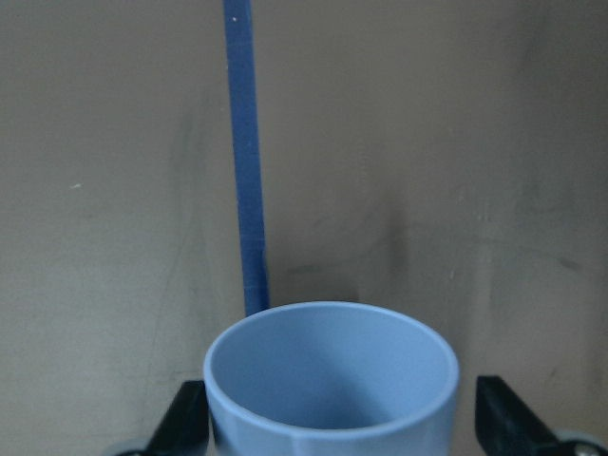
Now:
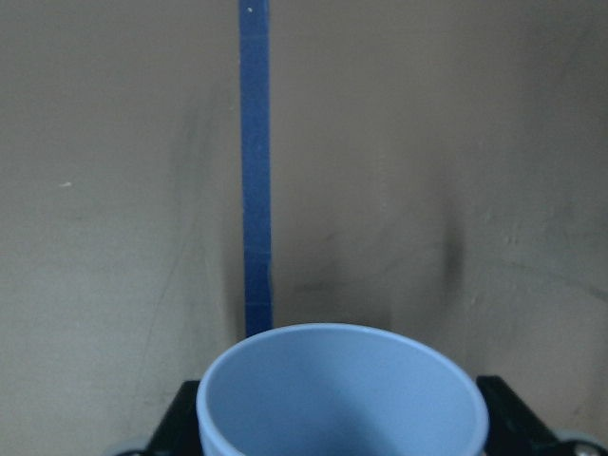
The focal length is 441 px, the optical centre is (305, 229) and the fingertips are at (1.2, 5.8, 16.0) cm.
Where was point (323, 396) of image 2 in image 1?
[318, 367]
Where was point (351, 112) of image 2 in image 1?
[332, 108]
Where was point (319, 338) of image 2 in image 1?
[313, 315]
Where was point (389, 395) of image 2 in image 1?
[376, 363]
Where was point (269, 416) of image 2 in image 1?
[269, 386]
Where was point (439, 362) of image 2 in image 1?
[420, 330]
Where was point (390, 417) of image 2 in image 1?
[378, 382]
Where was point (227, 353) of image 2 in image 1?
[229, 330]
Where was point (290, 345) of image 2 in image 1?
[287, 322]
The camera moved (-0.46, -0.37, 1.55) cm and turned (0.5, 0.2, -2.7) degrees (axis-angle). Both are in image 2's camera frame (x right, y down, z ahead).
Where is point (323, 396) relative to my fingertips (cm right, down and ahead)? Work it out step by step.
Match in image 1: (318, 367)
Lens distortion: small
Corrected for the turn = (318, 367) rotated by (-0.5, -0.2, 2.7) degrees = (310, 372)
Shift in y = 372 - 396 = -24 px
Pixels from centre = 372 - 229 = 143 px
Depth = (focal length * move down - pixels from centre * move ahead) / shift = (441 * (-0.37) - 143 * 1.55) / (-24) = (-163.17 - 221.65) / (-24) = -384.82 / (-24) = 16.0 cm
Right of the camera = (x - centre x) * depth / focal length = (323 - 305) * 16.0 / 441 = 0.7 cm
Down from the camera = (y - centre y) * depth / focal length = (396 - 229) * 16.0 / 441 = 6.1 cm
Offset = (right, down, depth) - fingertips = (0.7, 6.1, 16.0) - (1.2, 5.8, 16.0) = (-0.5, 0.3, 0.0) cm
Between the fingers? yes
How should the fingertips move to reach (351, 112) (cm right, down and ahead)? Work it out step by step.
Match in image 1: (332, 108)
Lens distortion: small, but the parallax is too slight for a reliable depth
Depth by eye ~ 15.3 cm
Right of the camera = (x - centre x) * depth / focal length = (351 - 305) * 15.3 / 441 = 1.6 cm
Down from the camera = (y - centre y) * depth / focal length = (112 - 229) * 15.3 / 441 = -4.1 cm
Offset = (right, down, depth) - fingertips = (1.6, -4.1, 15.3) - (1.2, 5.8, 16.0) = (0.4, -9.9, -0.7) cm
Between the fingers? no
